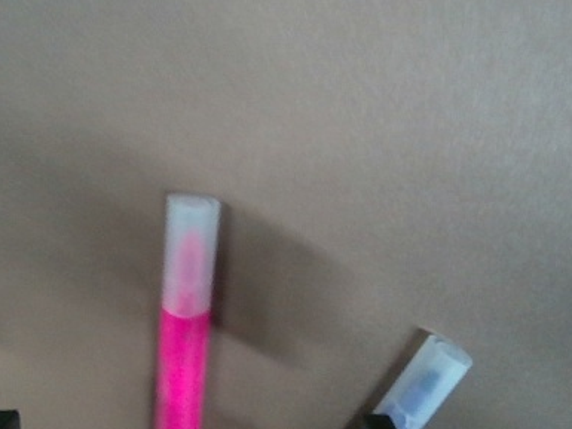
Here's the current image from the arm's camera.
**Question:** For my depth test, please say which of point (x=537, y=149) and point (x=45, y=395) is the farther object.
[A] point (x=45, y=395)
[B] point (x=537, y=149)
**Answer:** A

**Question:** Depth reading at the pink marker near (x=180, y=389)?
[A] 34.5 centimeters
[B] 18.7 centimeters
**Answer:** B

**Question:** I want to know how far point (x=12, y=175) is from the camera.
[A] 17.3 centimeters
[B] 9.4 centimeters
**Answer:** A

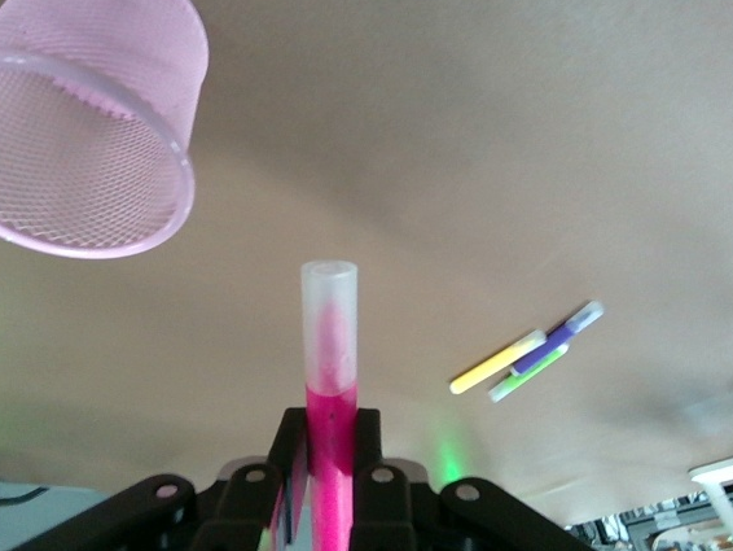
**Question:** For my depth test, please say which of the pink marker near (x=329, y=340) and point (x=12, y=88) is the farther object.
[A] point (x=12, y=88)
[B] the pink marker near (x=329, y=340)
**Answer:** A

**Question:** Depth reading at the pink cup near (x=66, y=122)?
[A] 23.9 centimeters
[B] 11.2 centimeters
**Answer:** A

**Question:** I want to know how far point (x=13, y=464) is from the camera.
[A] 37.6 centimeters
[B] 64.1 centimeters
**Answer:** B

